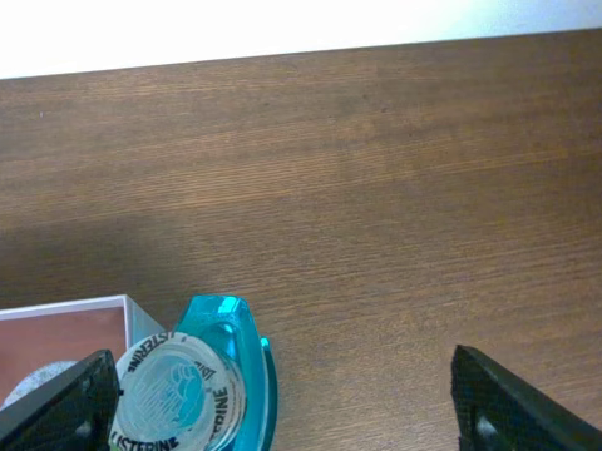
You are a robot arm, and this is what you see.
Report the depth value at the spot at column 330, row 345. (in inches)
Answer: 11.0
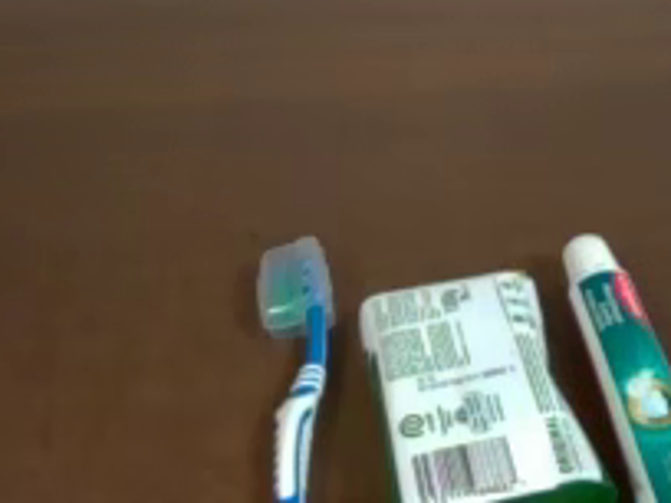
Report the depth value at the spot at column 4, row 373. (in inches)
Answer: 14.5
